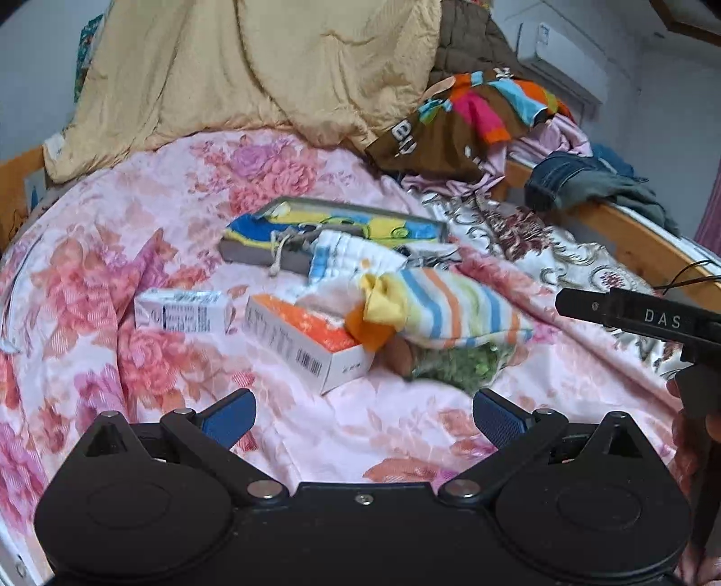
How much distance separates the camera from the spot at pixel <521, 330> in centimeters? 30.7 cm
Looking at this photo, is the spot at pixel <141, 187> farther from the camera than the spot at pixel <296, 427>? Yep
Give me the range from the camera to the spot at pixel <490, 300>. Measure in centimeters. 31.7 cm
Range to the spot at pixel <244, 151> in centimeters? 74.5 cm
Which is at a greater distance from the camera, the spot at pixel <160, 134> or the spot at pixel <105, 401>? The spot at pixel <160, 134>
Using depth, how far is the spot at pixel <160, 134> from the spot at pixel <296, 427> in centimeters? 84.3 cm
